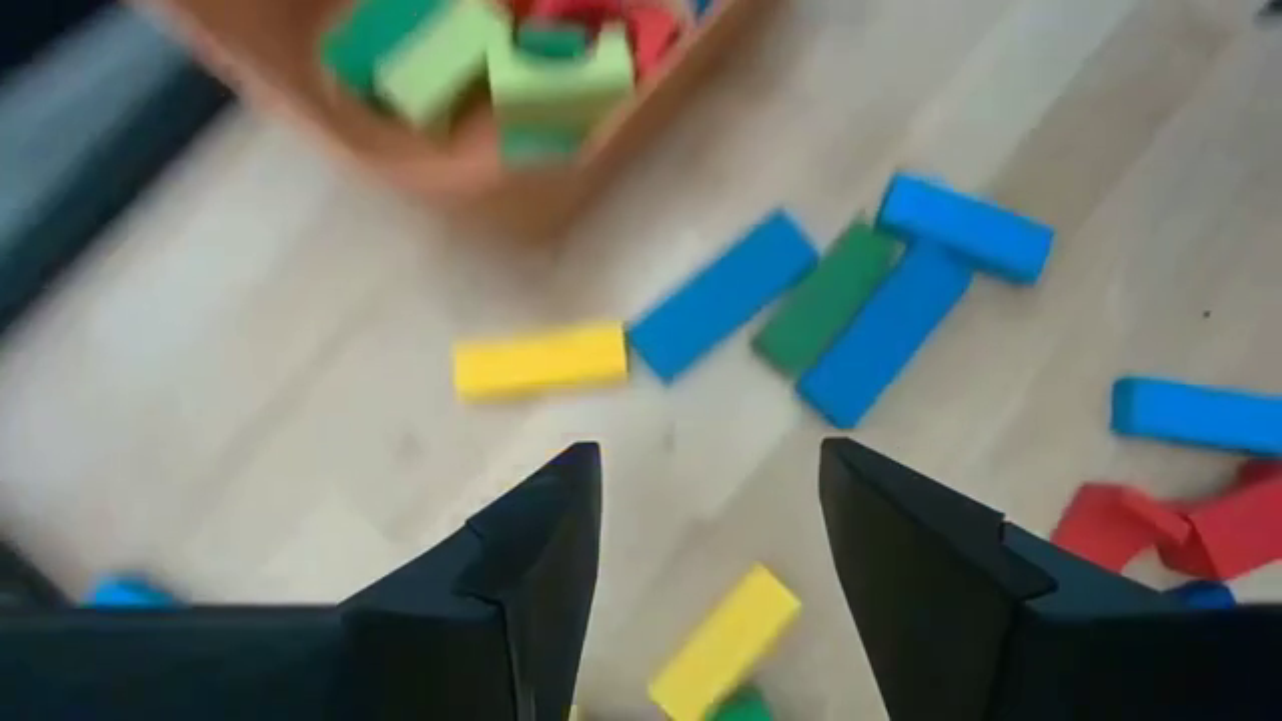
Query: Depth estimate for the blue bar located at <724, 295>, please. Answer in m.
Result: Maybe 0.29 m.
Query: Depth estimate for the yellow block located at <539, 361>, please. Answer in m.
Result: Maybe 0.29 m.
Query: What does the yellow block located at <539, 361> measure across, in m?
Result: 0.03 m
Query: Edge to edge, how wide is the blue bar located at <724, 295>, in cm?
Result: That'd be about 3 cm.
